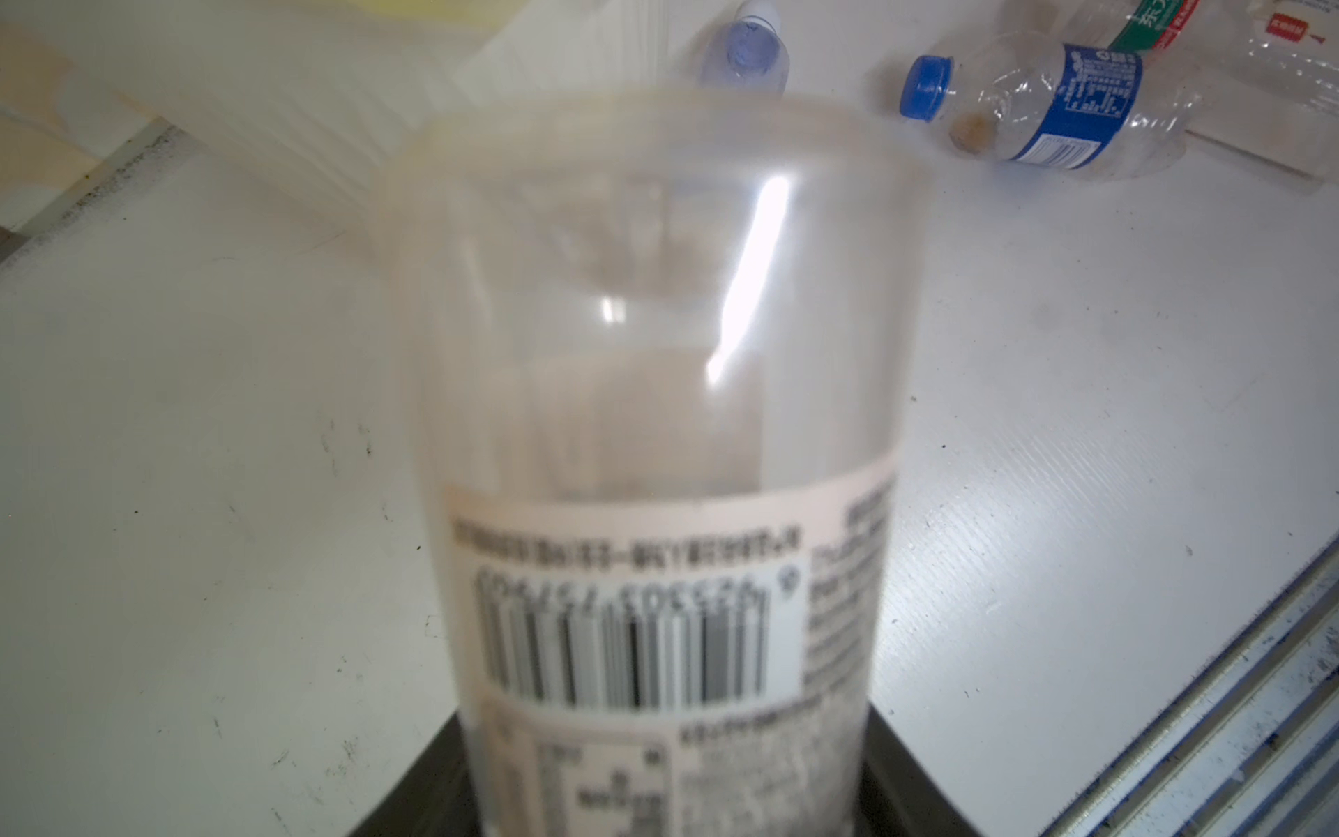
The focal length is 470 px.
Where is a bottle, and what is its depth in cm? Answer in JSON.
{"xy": [1039, 100], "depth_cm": 25.8}
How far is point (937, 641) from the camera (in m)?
0.279
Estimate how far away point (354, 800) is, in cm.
28.1
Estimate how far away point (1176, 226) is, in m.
0.297
